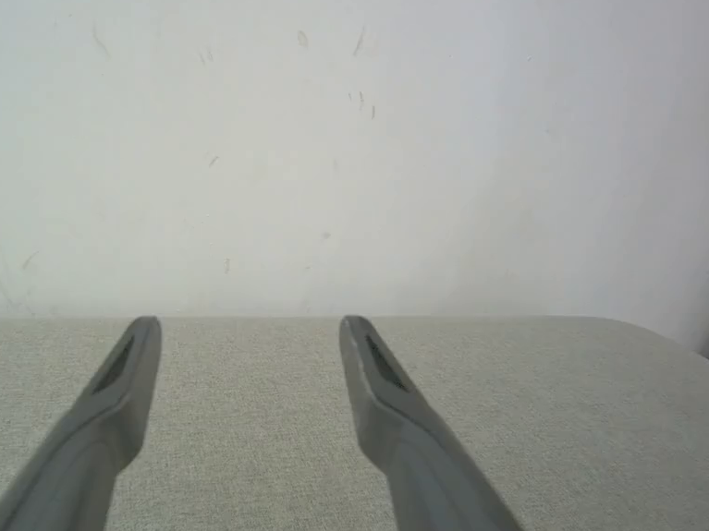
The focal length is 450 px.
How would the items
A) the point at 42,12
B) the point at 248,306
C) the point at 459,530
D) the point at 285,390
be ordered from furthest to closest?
1. the point at 248,306
2. the point at 42,12
3. the point at 285,390
4. the point at 459,530

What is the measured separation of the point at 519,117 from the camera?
63.6cm

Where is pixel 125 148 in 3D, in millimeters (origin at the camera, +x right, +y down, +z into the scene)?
(-244, -128, 459)

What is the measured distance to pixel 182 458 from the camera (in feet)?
0.768

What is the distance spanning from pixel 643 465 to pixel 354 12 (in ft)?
1.594

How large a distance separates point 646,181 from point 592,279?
0.546 feet

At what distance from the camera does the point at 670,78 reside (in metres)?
0.708

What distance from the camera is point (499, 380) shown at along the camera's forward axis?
15.90 inches

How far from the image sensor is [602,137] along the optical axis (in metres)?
0.703

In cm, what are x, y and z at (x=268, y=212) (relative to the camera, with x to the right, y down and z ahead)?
(-10.5, -6.5, 55.2)

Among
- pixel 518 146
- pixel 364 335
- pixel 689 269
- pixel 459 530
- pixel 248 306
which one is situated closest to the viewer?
pixel 459 530

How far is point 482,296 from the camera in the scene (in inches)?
29.27

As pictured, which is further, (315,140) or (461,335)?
(315,140)

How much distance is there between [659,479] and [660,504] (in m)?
0.029

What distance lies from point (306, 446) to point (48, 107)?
16.38 inches

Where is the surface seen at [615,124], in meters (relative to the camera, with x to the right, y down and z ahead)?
(0.356, -0.195, 0.703)

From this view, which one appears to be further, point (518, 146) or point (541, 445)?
point (518, 146)

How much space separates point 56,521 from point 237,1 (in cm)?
50.6

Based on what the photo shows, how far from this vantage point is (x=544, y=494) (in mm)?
282

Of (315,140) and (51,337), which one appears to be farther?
(315,140)

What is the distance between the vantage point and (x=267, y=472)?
24.1 cm

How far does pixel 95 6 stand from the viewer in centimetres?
40.3

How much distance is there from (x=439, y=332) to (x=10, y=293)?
48.6cm
